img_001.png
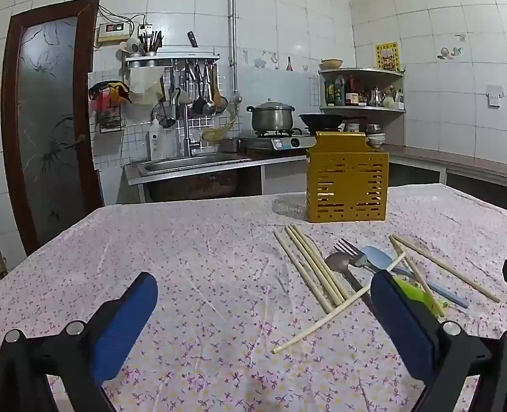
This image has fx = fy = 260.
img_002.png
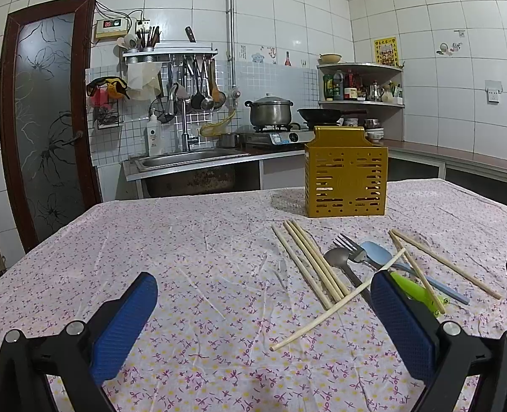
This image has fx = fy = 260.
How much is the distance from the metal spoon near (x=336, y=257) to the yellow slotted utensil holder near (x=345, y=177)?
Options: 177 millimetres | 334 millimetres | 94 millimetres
177 millimetres

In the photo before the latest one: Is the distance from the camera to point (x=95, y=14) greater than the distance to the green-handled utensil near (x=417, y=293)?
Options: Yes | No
Yes

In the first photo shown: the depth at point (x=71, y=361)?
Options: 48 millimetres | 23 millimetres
48 millimetres

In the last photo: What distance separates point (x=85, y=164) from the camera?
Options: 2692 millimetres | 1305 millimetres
1305 millimetres

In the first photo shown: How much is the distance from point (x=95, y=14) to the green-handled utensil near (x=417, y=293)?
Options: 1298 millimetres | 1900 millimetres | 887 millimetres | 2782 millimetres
1900 millimetres

